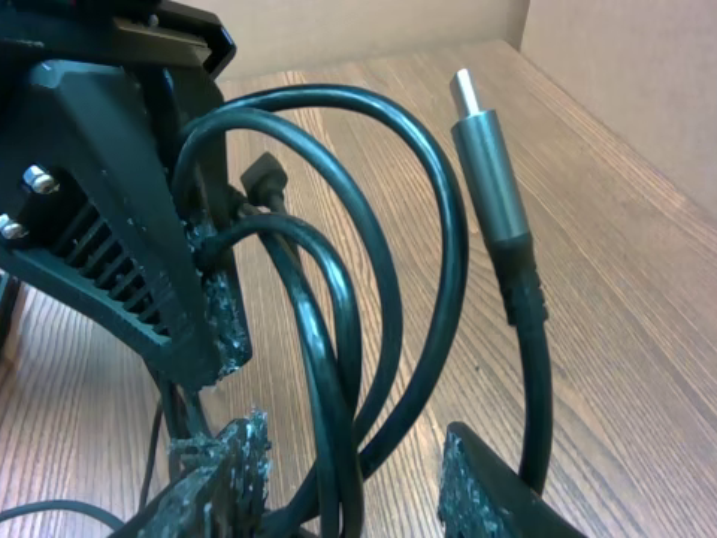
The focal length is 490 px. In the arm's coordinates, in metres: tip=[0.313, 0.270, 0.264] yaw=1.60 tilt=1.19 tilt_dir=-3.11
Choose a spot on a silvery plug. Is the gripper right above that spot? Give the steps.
Silvery plug: pixel (472, 103)
Going straight down, the gripper lands at: (358, 444)
Offset right in the image ~ 0.019 m
Offset up in the image ~ 0.036 m
Image right, in the arm's axes = (cos(yaw), sin(yaw)) = (cos(1.60), sin(1.60)) = (-0.029, 1.000)
Image up, in the arm's axes = (-sin(yaw), cos(yaw)) = (-1.000, -0.029)
Move = offset right * image right + offset up * image up = 0.019 * (-0.029, 1.000) + 0.036 * (-1.000, -0.029) = (-0.037, 0.018) m
Goal = tip + move = (0.313, 0.270) + (-0.037, 0.018) = (0.276, 0.288) m
Distance to move = sqrt((-0.037)**2 + 0.018**2) = 0.041 m
Lined up (within 0.02 m)? 0.041 >= 0.02, so no
